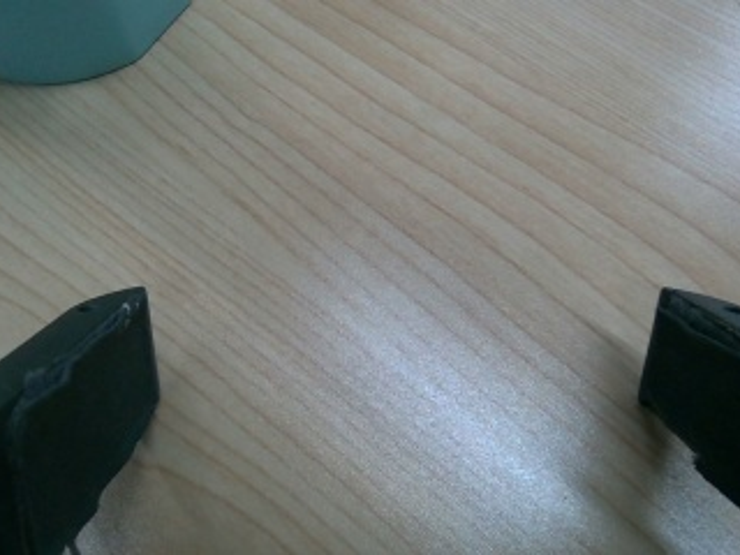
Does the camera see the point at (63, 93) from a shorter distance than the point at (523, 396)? Nope.
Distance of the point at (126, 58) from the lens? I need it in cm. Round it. Estimated at 13 cm.
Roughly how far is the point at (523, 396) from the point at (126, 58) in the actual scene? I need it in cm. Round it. approx 13 cm
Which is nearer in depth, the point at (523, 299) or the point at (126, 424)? The point at (126, 424) is closer.
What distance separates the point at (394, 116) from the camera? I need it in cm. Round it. I'd estimate 13 cm.
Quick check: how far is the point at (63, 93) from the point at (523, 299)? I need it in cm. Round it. I'd say 13 cm.
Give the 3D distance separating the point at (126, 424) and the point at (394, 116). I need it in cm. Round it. I'd say 9 cm.
